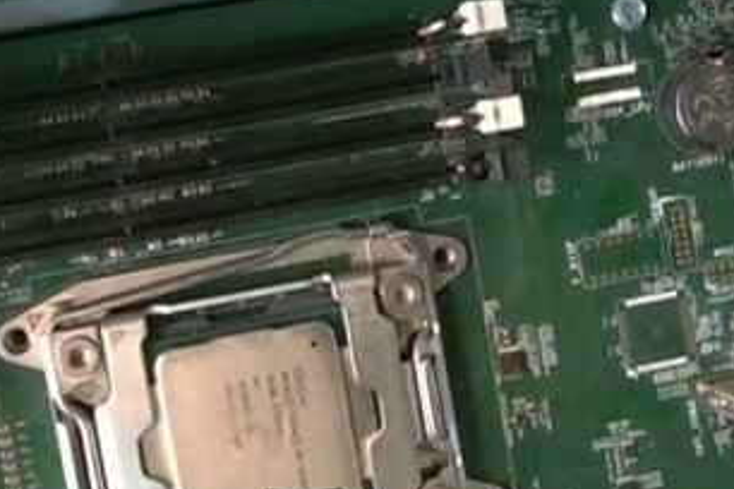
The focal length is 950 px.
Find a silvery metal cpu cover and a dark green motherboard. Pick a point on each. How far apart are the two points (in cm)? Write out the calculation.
Silvery metal cpu cover: pixel (411, 394), depth ≈ 20.3 cm
Dark green motherboard: pixel (639, 262), depth ≈ 21.4 cm
Gap in the image plane ≈ 6.0 cm
Depth gap = 21.4 - 20.3 = 1.1 cm
Straight-line distance = √(gap in the image plane² + depth gap²) = √(6.0² + 1.1²) = 6.1 cm
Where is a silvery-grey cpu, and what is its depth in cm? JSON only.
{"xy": [250, 432], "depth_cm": 19.7}
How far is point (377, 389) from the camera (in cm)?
20.1
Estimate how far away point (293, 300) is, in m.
0.203
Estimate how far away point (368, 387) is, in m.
0.200
